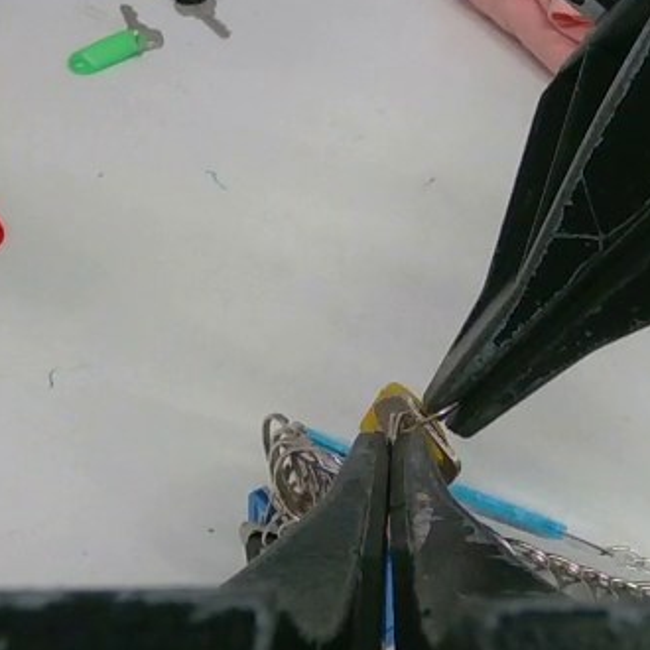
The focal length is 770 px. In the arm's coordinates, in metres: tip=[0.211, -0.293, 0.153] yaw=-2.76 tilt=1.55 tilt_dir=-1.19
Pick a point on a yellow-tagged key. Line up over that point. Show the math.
Yellow-tagged key: pixel (432, 430)
Spot straight below the gripper: (389, 448)
Offset right in the image ≈ 0.009 m
Offset up in the image ≈ 0.003 m
Image right, in the arm's axes = (cos(yaw), sin(yaw)) = (cos(-2.76), sin(-2.76)) = (-0.928, -0.372)
Image up, in the arm's axes = (-sin(yaw), cos(yaw)) = (0.372, -0.928)
Move = offset right * image right + offset up * image up = 0.009 * (-0.928, -0.372) + 0.003 * (0.372, -0.928) = (-0.007, -0.006) m
Target = tip + move = (0.211, -0.293) + (-0.007, -0.006) = (0.204, -0.299) m
Distance to move = sqrt((-0.007)^2 + (-0.006)^2) = 0.009 m
Lined up to begin with (within 0.02 m)? 0.009 < 0.02, so yes
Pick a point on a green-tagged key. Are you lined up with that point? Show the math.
Green-tagged key: pixel (138, 40)
Spot straight below the gripper: (389, 448)
Offset right in the image ≈ -0.147 m
Offset up in the image ≈ 0.352 m
Image right, in the arm's axes = (cos(yaw), sin(yaw)) = (cos(-2.76), sin(-2.76)) = (-0.928, -0.372)
Image up, in the arm's axes = (-sin(yaw), cos(yaw)) = (0.372, -0.928)
Move = offset right * image right + offset up * image up = -0.147 * (-0.928, -0.372) + 0.352 * (0.372, -0.928) = (0.267, -0.272) m
Target = tip + move = (0.211, -0.293) + (0.267, -0.272) = (0.478, -0.565) m
Distance to move = sqrt(0.267^2 + (-0.272)^2) = 0.381 m
Lined up (within 0.02 m)? 0.381 >= 0.02, so no
